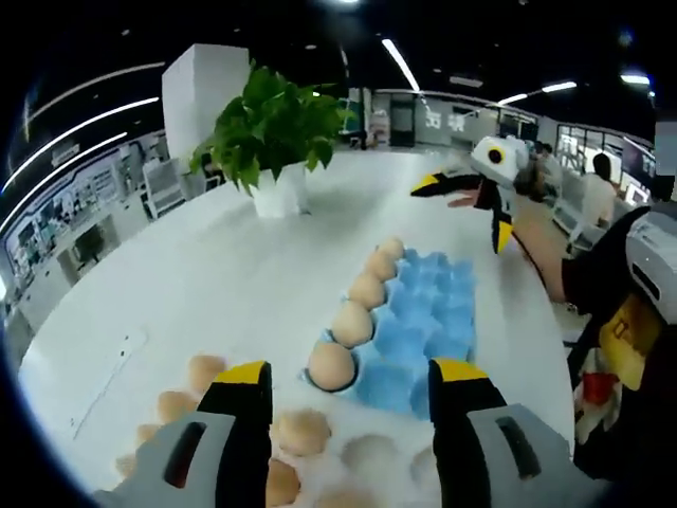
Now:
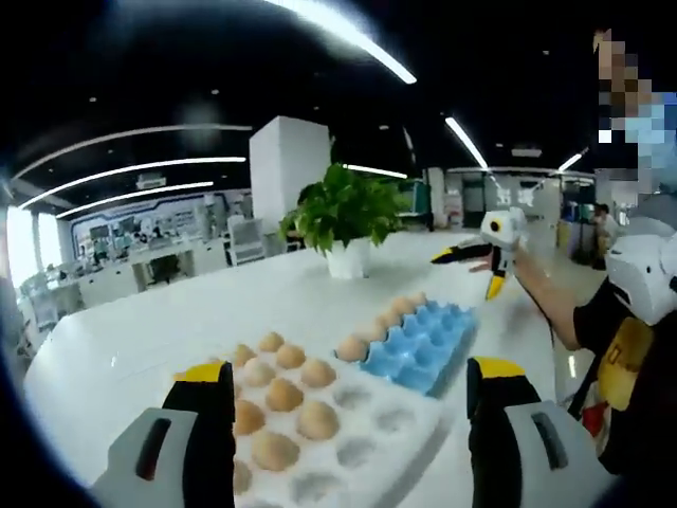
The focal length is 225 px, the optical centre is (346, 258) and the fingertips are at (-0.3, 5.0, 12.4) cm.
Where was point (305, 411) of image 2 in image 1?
out of view
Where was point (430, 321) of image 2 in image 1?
[420, 287]
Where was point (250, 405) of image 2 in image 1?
out of view
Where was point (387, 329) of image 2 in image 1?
[370, 311]
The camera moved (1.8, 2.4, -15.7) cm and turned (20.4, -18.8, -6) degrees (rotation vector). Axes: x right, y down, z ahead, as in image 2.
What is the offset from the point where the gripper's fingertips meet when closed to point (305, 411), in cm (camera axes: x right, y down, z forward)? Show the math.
Same point in image 1: out of view, so can't triangulate
Estimated depth ≈ 16.8 cm
Right of the camera ≈ -3.7 cm
Down from the camera ≈ 13.9 cm
Offset = (right, down, depth) - fingertips = (-3.7, 13.9, 16.8) - (-0.3, 5.0, 12.4) = (-3.4, 8.9, 4.4) cm
Between the fingers? no
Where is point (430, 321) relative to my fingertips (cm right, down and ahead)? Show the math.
Same point in image 1: (420, 287)
Lens distortion: small
Corrected for the turn = (420, 287) rotated by (-20.4, 18.8, 6) degrees = (526, 409)
Parallax in x = 526 - 430 = 96 px
Pixels from centre = 526 - 346 = 180 px
Depth = (focal length × move right - pixels from centre × move ahead) / parallax = (225 × 1.8 - 180 × (-15.7)) / 96 = (405 - (-2826)) / 96 = 3231 / 96 = 33.7 cm
Right of the camera ≈ 13.6 cm
Down from the camera ≈ 10.2 cm
Offset = (right, down, depth) - fingertips = (13.6, 10.2, 33.7) - (-0.3, 5.0, 12.4) = (13.9, 5.2, 21.3) cm
Between the fingers? no
